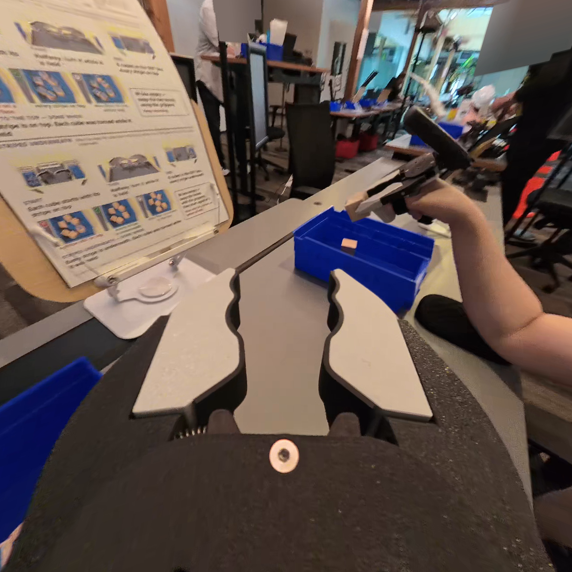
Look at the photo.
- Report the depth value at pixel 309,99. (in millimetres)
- ~2910 millimetres
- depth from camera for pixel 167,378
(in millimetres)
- ~68 millimetres
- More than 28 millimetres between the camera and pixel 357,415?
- yes
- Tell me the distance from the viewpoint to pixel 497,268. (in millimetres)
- ~408 millimetres
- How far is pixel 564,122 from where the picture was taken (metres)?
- ~1.292 metres
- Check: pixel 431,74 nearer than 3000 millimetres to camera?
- no
